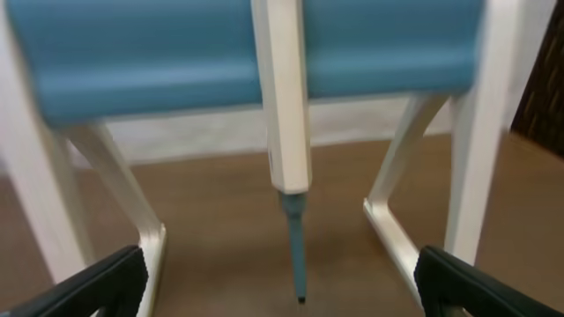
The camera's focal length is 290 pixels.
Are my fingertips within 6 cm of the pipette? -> No
